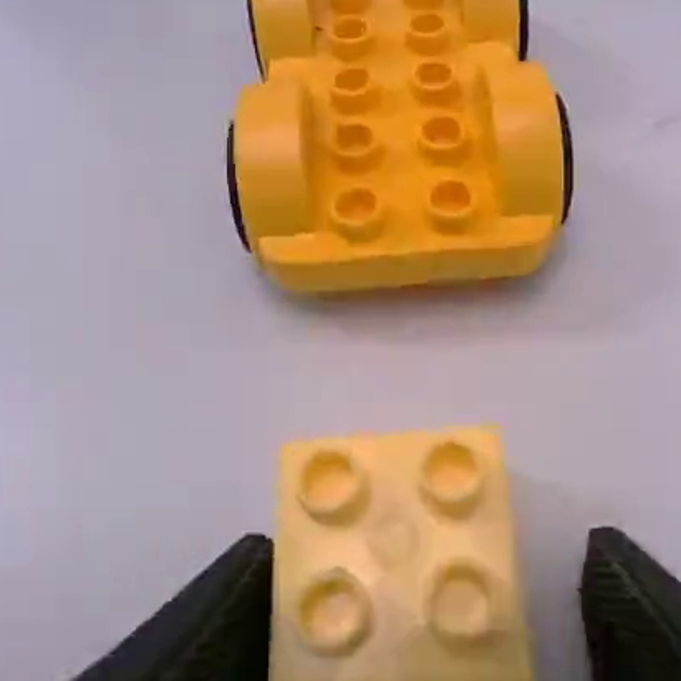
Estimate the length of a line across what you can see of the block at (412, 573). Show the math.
Real span ~ 3.0 cm
Edge pixels: (274, 573), (519, 573)
Span in the image = 519 - 274 = 245 px
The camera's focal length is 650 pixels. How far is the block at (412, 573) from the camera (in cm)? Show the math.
Depth = focal length * real span / span in the image = 650 * 3.0 / 245 = 8.0 cm
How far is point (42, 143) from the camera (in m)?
0.156
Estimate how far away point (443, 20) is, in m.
0.134
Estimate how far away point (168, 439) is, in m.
0.115
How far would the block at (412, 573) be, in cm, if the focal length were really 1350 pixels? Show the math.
Depth = focal length * real span / span in the image = 1350 * 3.0 / 245 = 16.5 cm
